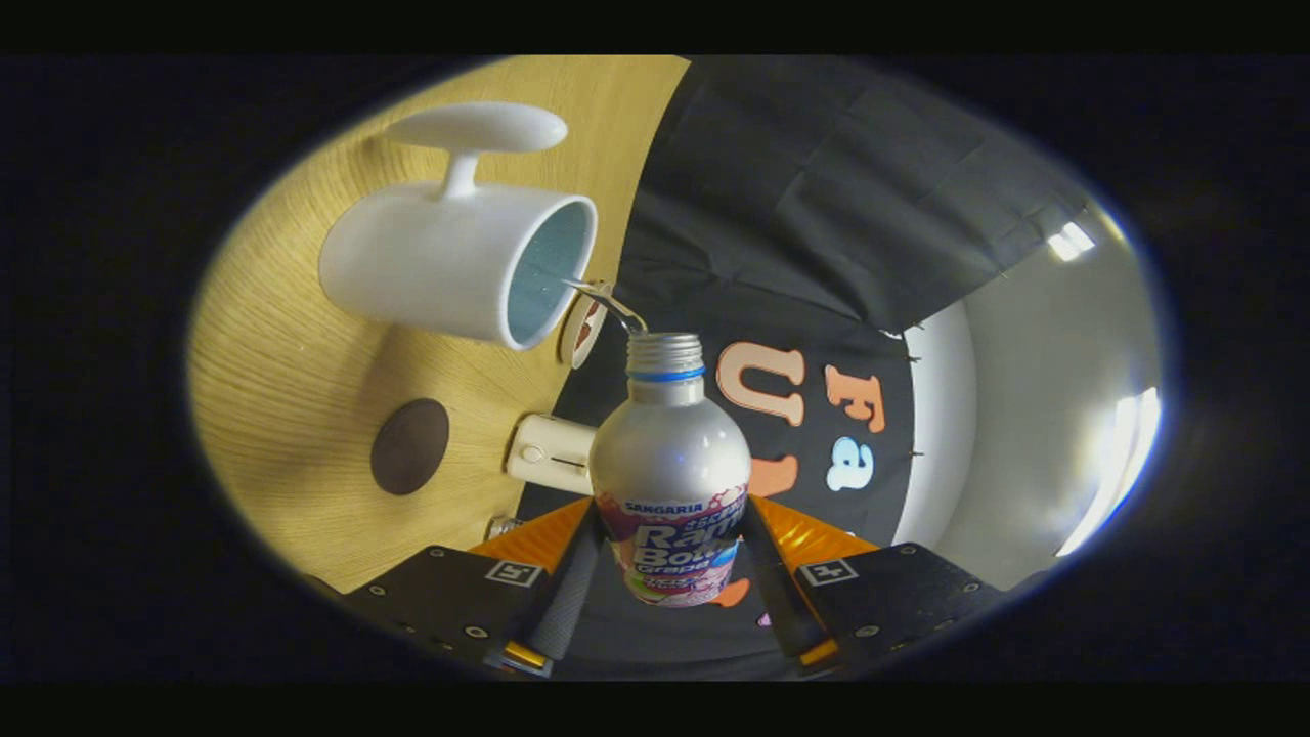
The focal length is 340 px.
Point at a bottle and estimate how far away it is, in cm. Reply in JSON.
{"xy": [670, 453], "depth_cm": 10.5}
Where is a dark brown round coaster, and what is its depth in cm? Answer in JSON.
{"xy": [411, 441], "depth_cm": 18.7}
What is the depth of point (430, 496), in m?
0.240
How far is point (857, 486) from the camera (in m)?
0.865
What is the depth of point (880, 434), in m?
0.932
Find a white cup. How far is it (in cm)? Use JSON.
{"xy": [447, 257], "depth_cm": 5.3}
